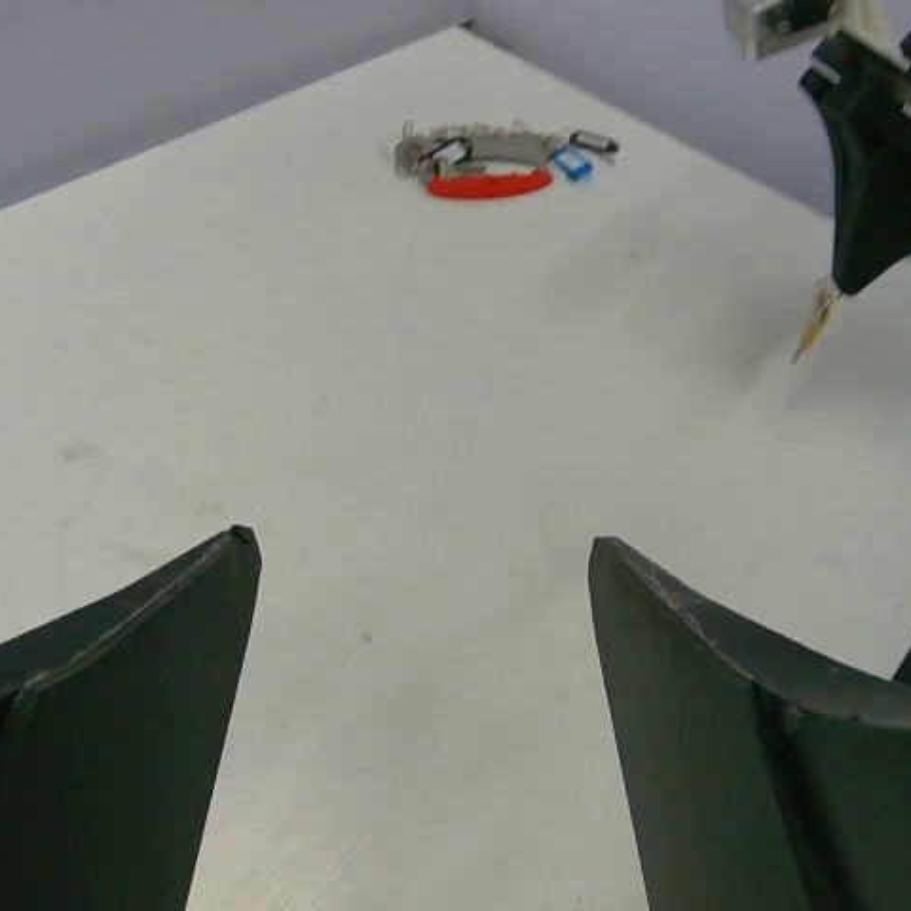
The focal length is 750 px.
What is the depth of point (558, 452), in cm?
49.1
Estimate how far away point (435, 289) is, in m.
0.58
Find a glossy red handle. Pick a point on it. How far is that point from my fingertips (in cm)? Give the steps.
Where the fingertips would meet: pixel (418, 550), depth: about 14.9 cm
Glossy red handle: pixel (475, 185), depth: about 65.2 cm
Forward = object depth - fingertip depth = 65.2 - 14.9 = 50.3 cm
Right of the fingertips: about 3.3 cm
Down from the fingertips: about -26.1 cm
Total distance = sqrt(forward^2 + right^2 + down^2) = sqrt(50.3^2 + 3.3^2 + (-26.1)^2) = 56.8 cm
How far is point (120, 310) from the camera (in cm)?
54.1
